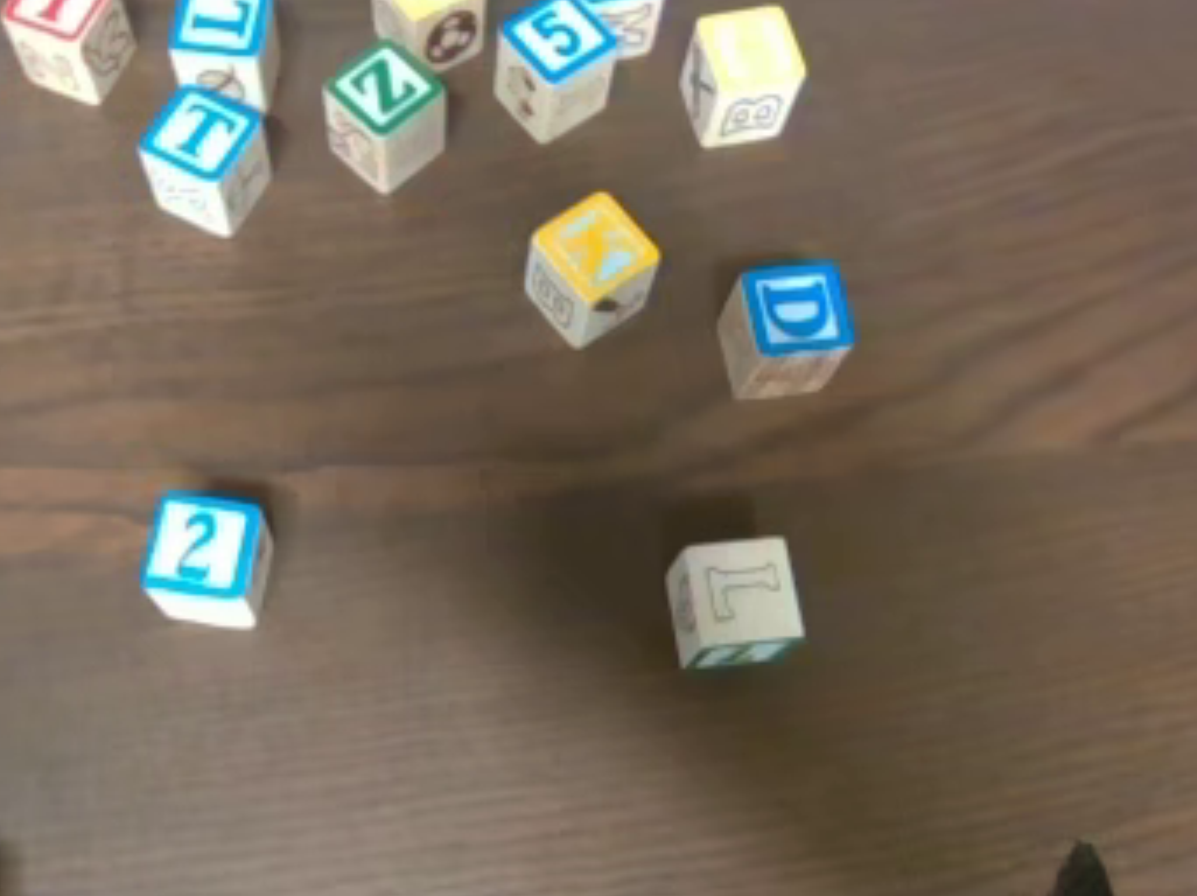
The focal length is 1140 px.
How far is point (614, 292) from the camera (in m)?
0.351
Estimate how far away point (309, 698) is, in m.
0.345
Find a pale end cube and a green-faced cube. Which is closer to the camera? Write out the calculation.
Pale end cube: at (733, 589), depth ≈ 32.3 cm
Green-faced cube: at (383, 96), depth ≈ 36.8 cm
Comparison: 32.3 < 36.8
Closer to the camera: pale end cube
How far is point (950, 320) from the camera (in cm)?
38.1
